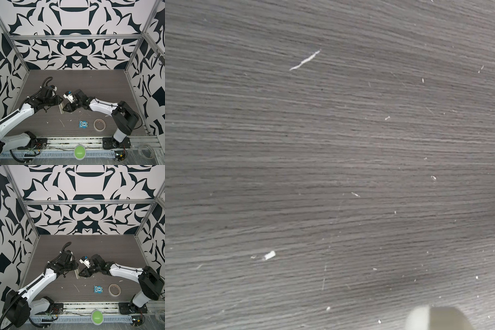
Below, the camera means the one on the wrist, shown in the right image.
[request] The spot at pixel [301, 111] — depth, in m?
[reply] About 0.24 m.
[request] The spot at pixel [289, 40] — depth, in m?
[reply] About 0.24 m.
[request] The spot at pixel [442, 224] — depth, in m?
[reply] About 0.24 m.
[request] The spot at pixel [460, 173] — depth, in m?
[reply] About 0.25 m.
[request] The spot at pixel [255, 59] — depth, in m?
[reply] About 0.23 m.
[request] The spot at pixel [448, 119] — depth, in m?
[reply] About 0.25 m.
